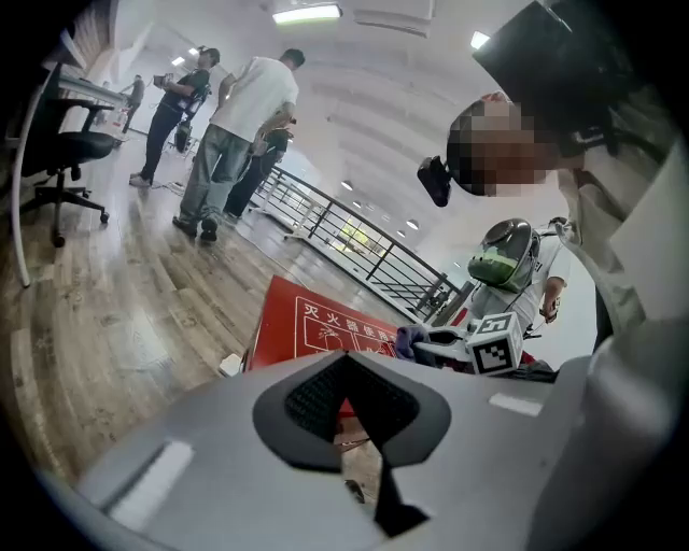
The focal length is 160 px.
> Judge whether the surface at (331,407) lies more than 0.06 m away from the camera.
Yes.
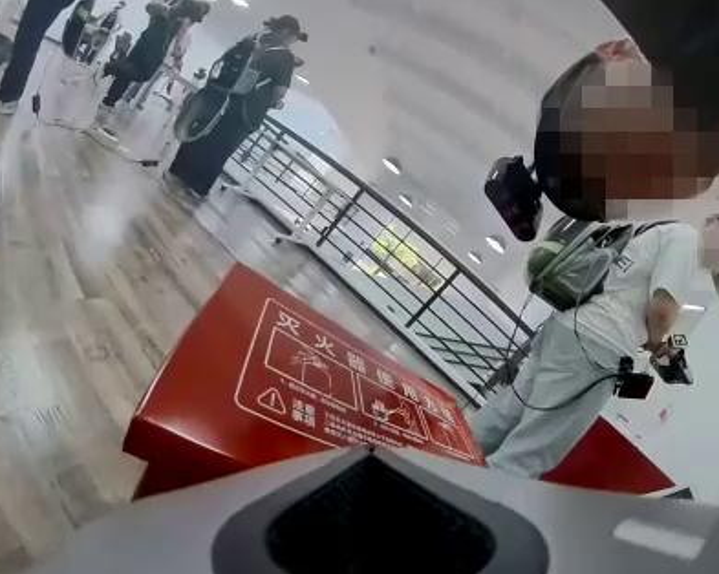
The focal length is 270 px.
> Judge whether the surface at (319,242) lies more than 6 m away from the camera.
No.
